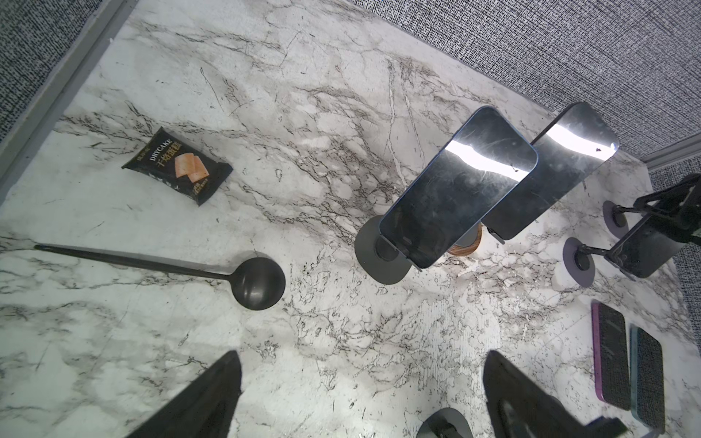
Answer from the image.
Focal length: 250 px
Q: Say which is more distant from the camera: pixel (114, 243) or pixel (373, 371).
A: pixel (373, 371)
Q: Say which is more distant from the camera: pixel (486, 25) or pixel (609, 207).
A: pixel (609, 207)
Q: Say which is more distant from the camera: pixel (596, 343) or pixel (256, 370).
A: pixel (596, 343)
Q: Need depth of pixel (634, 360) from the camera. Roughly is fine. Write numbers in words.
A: four hundred twenty-six millimetres
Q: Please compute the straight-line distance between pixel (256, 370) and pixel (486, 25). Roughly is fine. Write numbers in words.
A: six hundred twenty-two millimetres
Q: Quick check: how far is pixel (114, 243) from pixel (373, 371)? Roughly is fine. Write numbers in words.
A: two hundred seventy-nine millimetres
